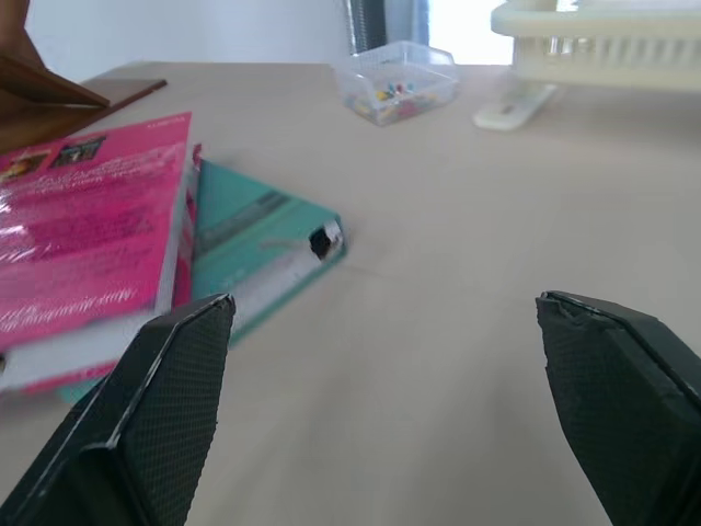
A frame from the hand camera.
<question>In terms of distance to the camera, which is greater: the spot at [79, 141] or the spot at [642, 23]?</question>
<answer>the spot at [79, 141]</answer>
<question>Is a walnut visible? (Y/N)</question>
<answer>N</answer>
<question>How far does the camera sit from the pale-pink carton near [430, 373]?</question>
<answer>not in the image</answer>
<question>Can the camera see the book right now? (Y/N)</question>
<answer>Y</answer>
